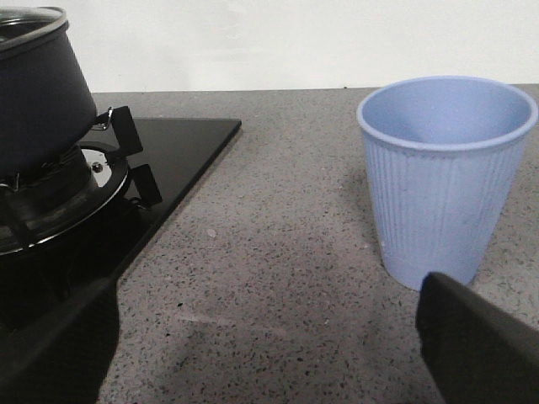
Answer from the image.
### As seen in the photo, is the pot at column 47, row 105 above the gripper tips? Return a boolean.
true

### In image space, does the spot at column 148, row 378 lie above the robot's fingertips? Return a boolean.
false

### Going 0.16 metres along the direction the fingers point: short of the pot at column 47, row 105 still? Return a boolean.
true

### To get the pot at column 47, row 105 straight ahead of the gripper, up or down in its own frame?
up

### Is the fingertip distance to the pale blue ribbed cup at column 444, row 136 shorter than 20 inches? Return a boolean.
true

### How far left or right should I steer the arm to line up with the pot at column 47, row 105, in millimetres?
left: 164

